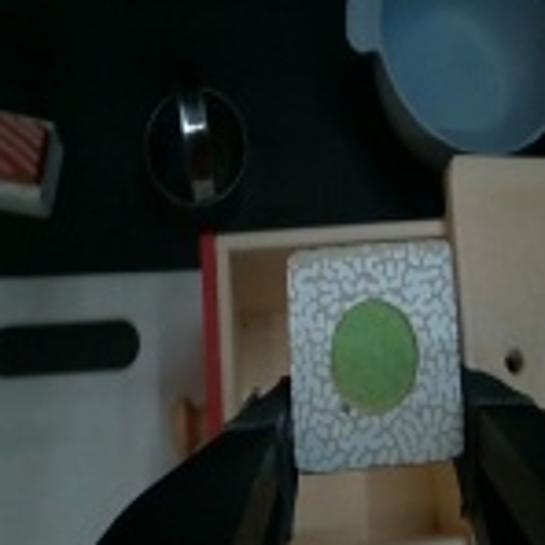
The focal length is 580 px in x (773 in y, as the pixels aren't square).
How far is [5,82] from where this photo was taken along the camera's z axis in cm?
39.6

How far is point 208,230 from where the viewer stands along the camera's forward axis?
1.263ft

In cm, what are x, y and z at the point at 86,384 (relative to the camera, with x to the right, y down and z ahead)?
(-10.9, 5.0, 35.2)

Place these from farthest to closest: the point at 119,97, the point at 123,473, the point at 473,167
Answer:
the point at 119,97 → the point at 123,473 → the point at 473,167

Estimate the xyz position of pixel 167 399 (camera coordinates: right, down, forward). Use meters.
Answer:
(-0.062, 0.058, 0.354)

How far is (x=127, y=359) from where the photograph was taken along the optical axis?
35.8 centimetres

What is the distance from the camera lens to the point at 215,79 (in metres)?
0.413

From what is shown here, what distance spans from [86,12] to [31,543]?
258 mm

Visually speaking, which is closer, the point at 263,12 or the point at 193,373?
the point at 193,373

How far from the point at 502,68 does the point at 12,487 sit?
394 millimetres

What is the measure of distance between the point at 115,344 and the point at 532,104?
0.308m

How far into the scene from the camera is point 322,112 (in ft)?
1.360

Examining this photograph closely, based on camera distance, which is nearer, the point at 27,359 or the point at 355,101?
the point at 27,359

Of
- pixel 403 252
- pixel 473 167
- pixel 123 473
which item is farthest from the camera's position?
pixel 123 473

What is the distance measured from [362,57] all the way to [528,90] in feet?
0.405

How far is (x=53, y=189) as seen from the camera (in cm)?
37.8

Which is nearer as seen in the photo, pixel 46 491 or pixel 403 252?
pixel 403 252

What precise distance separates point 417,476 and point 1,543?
0.789ft

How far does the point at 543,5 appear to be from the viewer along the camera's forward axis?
407mm

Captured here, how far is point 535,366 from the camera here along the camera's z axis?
0.853 feet

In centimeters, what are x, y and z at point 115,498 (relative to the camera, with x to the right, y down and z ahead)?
(-8.9, 9.8, 33.8)

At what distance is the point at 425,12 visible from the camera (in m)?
0.435

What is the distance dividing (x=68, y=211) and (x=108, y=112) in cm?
5.7
